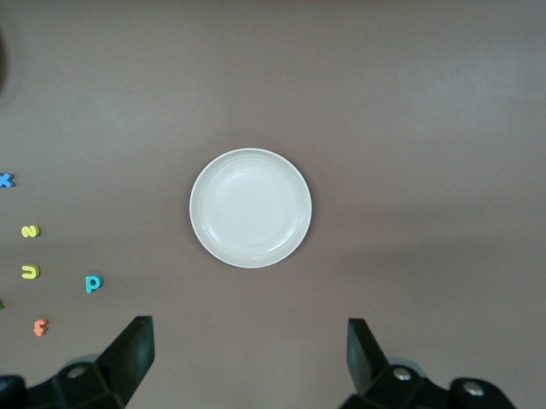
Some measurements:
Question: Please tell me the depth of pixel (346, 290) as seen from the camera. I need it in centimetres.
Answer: 58.4 centimetres

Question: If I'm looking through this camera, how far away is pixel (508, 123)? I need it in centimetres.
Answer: 53.8 centimetres

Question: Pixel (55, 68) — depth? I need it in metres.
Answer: 0.524 metres

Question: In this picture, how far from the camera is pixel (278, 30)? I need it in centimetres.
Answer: 51.5 centimetres

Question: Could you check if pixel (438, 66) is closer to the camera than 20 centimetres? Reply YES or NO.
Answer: NO

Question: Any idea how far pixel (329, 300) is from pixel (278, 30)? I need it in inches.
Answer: 18.1 inches

